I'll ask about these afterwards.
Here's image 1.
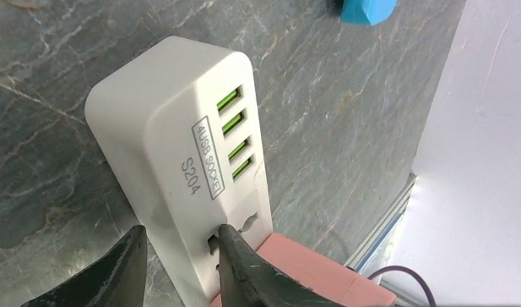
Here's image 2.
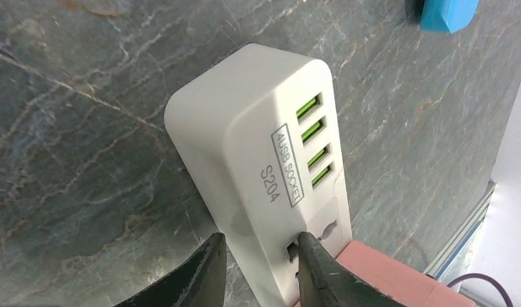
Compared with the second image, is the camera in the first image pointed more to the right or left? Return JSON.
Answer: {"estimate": "right"}
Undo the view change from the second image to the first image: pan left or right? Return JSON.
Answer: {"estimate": "left"}
